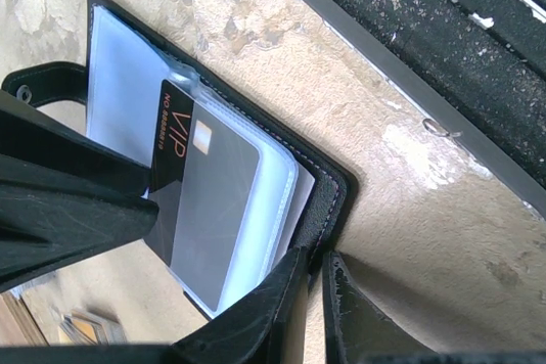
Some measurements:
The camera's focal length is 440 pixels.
How far does the camera sit from the card holder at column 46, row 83?
20.4 cm
Is the gripper currently to the right of the card holder, so that it must move left?
yes
